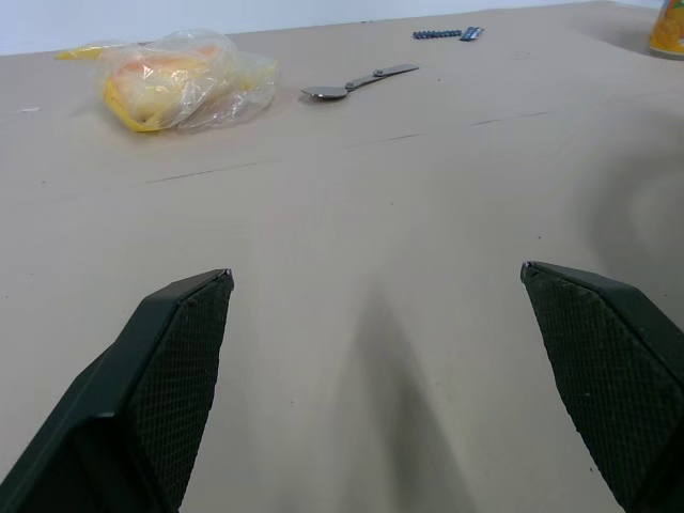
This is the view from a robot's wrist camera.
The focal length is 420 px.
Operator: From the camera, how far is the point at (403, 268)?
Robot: About 18.5 centimetres.
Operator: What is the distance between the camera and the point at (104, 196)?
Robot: About 23.3 centimetres.
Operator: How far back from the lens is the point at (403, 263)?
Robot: About 18.8 centimetres.
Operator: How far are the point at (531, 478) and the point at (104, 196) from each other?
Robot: About 24.0 centimetres.
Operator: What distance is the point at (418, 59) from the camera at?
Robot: About 43.8 centimetres.
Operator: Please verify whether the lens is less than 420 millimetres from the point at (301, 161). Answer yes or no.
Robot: Yes.
